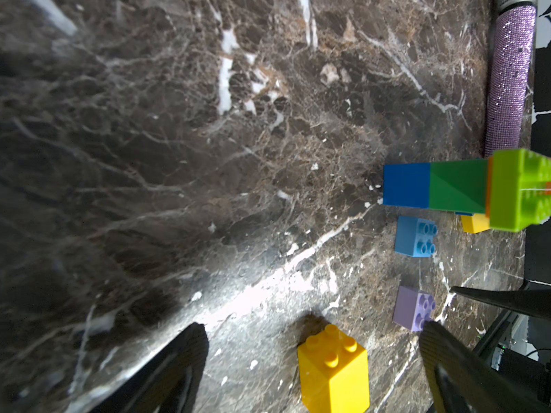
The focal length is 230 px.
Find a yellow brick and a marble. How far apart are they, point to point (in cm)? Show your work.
Yellow brick: pixel (332, 359), depth ≈ 13.4 cm
Marble: pixel (195, 134), depth ≈ 10.8 cm
Gap in the image plane ≈ 13.3 cm
Depth gap = 13.4 − 10.8 = 2.6 cm
Distance = √(gap in the image plane² + depth gap²) = √(13.3² + 2.6²) = 13.6 cm
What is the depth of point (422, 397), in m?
0.27
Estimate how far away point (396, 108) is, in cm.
20.3
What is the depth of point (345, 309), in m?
0.18
